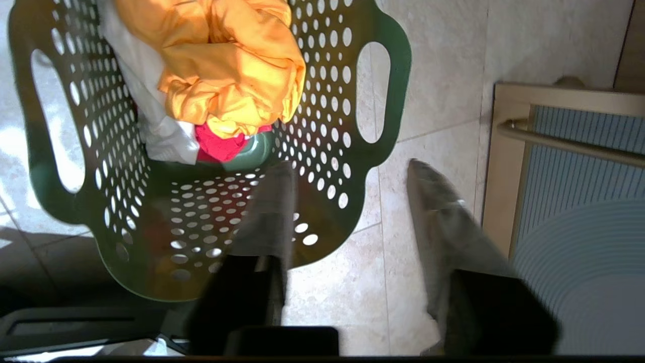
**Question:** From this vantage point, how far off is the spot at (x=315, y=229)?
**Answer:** 42.1 cm

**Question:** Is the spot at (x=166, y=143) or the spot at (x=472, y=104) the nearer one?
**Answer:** the spot at (x=166, y=143)

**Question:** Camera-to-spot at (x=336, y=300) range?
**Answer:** 84.7 cm

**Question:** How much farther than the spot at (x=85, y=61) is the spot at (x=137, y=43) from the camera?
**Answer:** 7.7 cm

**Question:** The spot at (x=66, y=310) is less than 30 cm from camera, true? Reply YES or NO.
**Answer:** NO

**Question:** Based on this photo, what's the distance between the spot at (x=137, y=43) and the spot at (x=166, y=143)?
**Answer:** 16.4 cm

